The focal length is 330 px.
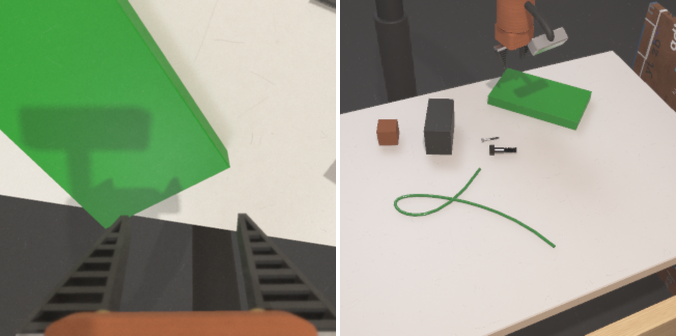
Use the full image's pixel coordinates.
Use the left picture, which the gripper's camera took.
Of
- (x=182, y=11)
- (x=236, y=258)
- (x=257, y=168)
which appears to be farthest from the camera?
(x=236, y=258)

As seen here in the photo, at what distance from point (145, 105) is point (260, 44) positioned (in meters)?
0.081

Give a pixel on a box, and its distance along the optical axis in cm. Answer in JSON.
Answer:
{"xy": [87, 100], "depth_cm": 20.6}

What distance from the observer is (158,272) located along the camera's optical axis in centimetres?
130.2

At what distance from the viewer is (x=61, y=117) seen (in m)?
0.214

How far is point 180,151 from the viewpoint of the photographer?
22.3cm

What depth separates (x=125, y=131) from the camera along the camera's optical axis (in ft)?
0.712

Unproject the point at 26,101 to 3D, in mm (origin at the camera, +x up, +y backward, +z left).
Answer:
(41, -209, 88)

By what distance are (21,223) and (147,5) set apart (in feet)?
3.765

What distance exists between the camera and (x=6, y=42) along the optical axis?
0.189 meters

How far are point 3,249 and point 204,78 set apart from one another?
4.213 ft

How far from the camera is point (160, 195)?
24.7 cm

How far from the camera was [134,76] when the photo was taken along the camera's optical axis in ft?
0.642

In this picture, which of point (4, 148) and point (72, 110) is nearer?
point (72, 110)

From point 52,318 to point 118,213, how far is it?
6.50 inches

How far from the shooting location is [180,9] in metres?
0.196

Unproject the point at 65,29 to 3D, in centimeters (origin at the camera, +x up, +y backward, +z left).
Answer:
(7.6, -18.3, 5.6)

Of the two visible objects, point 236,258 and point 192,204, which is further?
point 236,258
